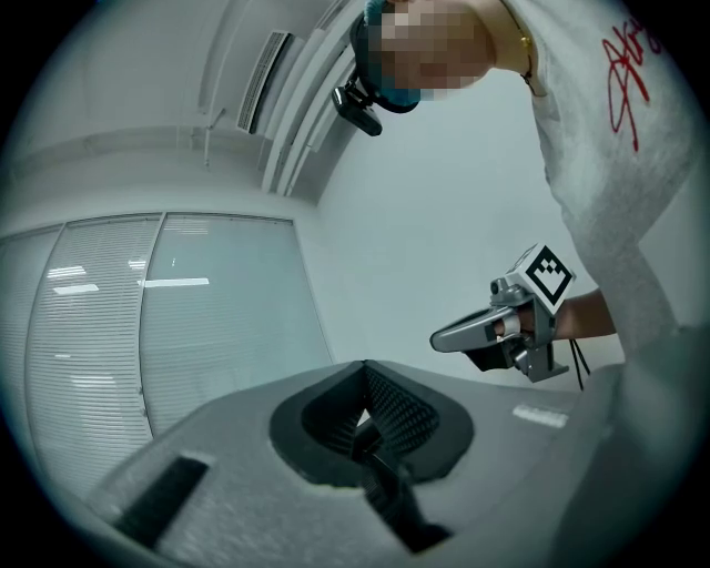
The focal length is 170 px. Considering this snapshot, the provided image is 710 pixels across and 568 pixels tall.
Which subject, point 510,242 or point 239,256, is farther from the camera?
point 239,256

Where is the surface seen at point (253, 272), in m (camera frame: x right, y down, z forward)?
(-0.765, -0.083, 1.115)

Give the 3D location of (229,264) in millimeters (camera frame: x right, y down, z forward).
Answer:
(-926, -137, 1030)

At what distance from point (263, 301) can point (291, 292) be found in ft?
0.708

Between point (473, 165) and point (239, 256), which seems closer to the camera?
point (473, 165)

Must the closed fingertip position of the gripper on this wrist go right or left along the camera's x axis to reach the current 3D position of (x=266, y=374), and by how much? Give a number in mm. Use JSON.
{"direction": "left", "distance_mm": 553}

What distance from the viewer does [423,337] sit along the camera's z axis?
0.841 m

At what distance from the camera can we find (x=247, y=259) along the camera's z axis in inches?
44.67

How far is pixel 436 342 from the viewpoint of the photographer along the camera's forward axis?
19.9 centimetres

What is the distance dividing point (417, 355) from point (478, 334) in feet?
2.638

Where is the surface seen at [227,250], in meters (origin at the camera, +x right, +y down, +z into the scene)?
(-0.979, -0.253, 1.068)

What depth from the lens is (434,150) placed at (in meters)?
0.735

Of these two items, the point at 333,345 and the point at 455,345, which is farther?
the point at 333,345

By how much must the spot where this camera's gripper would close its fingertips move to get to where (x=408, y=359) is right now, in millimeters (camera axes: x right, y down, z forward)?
(290, 393, 796)

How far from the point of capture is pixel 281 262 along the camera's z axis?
128.3 cm

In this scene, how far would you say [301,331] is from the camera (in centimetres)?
110.7

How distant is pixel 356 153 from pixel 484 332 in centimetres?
163.2

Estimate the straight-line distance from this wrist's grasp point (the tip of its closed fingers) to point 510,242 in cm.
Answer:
75.6

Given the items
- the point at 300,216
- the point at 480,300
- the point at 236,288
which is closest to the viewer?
the point at 480,300

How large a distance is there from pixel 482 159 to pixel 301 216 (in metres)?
1.581

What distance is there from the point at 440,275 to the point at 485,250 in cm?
23.8

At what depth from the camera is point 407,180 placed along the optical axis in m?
0.890

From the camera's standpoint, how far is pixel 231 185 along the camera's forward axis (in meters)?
1.320

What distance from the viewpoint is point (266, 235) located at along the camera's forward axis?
4.347 feet

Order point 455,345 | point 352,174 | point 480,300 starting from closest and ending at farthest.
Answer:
point 455,345
point 480,300
point 352,174

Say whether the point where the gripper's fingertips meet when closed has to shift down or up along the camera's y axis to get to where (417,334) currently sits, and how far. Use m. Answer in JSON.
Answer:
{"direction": "down", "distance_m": 0.227}

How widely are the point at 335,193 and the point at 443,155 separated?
106.9cm
